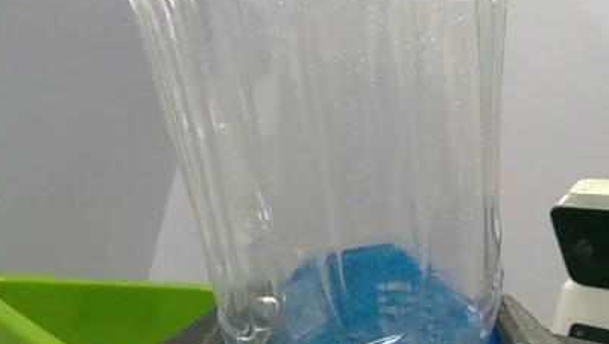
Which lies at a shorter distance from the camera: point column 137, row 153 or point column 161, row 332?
point column 161, row 332
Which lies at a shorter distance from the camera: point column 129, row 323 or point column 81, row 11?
point column 129, row 323
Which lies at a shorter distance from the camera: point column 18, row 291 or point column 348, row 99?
point column 348, row 99
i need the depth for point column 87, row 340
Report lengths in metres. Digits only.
0.62
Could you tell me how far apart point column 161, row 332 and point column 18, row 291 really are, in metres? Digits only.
0.15
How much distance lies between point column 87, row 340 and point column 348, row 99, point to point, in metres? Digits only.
0.59
